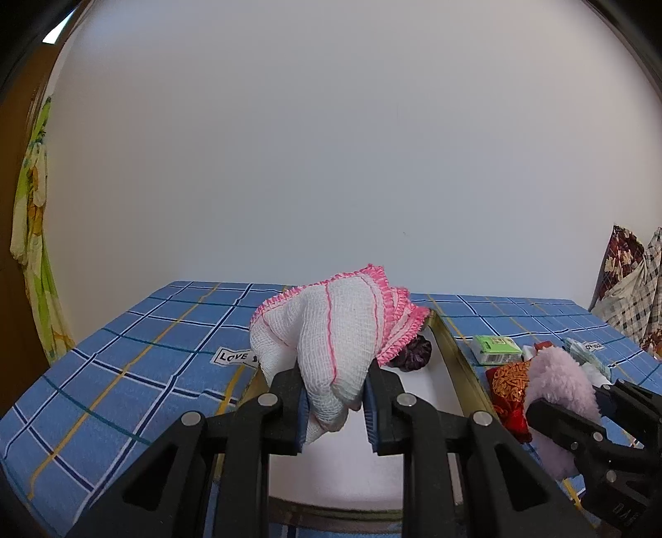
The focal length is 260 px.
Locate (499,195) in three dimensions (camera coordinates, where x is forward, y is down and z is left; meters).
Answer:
(0.456, -0.184, -0.366)

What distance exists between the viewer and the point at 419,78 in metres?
0.369

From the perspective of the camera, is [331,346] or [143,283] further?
[143,283]

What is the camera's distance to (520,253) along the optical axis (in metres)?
0.491

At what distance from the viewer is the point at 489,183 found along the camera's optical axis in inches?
17.69

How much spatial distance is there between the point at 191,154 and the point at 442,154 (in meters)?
0.514

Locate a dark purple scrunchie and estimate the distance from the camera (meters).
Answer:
[411,358], 0.245 meters

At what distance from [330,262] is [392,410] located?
17.47 inches

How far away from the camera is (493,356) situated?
0.261 m

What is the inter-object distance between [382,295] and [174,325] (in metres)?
0.332

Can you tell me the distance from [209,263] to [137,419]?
404 millimetres

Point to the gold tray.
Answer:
(451, 360)

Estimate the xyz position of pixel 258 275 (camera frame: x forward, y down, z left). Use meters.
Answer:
(0.518, -0.009, 0.153)

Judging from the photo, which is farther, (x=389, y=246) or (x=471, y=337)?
(x=389, y=246)

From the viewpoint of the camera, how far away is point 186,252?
0.501 meters

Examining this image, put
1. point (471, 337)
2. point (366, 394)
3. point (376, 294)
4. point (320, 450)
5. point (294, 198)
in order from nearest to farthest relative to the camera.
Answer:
point (366, 394)
point (376, 294)
point (320, 450)
point (471, 337)
point (294, 198)

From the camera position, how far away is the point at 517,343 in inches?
12.93

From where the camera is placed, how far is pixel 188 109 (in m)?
0.388

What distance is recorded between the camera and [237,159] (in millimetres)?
439
